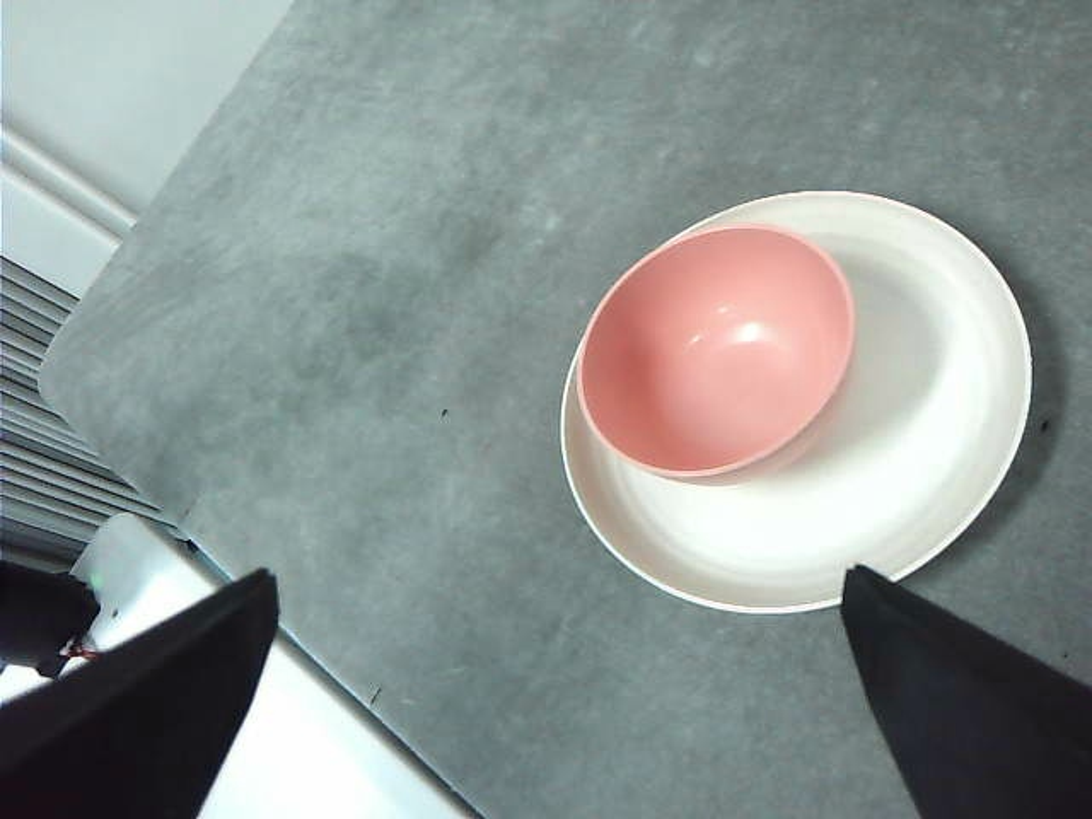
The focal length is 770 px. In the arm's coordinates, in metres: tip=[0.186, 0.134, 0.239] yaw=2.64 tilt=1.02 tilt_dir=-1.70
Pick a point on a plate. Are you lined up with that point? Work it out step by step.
Plate: pixel (922, 444)
Going straight down, the gripper lands at: (856, 761)
Offset right in the picture ≈ 0.050 m
Offset up in the picture ≈ 0.116 m
Picture right, in the arm's axes = (cos(yaw), sin(yaw)) = (cos(2.64), sin(2.64)) = (-0.877, 0.481)
Picture up, in the arm's axes = (-sin(yaw), cos(yaw)) = (-0.481, -0.877)
Move = offset right × picture right + offset up × picture up = 0.050 × (-0.877, 0.481) + 0.116 × (-0.481, -0.877) = (-0.100, -0.078) m
Goal = tip + move = (0.186, 0.134) + (-0.100, -0.078) = (0.086, 0.056) m
Distance to move = √((-0.100)² + (-0.078)²) = 0.127 m
Lined up (within 0.02 m)? 0.127 ≥ 0.02, so no
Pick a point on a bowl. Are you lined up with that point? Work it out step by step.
Bowl: pixel (717, 350)
Going straight down, the gripper lands at: (856, 761)
Offset right in the picture ≈ -0.028 m
Offset up in the picture ≈ 0.186 m
Picture right, in the arm's axes = (cos(yaw), sin(yaw)) = (cos(2.64), sin(2.64)) = (-0.877, 0.481)
Picture up, in the arm's axes = (-sin(yaw), cos(yaw)) = (-0.481, -0.877)
Move = offset right × picture right + offset up × picture up = -0.028 × (-0.877, 0.481) + 0.186 × (-0.481, -0.877) = (-0.065, -0.177) m
Goal = tip + move = (0.186, 0.134) + (-0.065, -0.177) = (0.121, -0.043) m
Distance to move = √((-0.065)² + (-0.177)²) = 0.189 m
Lined up (within 0.02 m)? 0.189 ≥ 0.02, so no
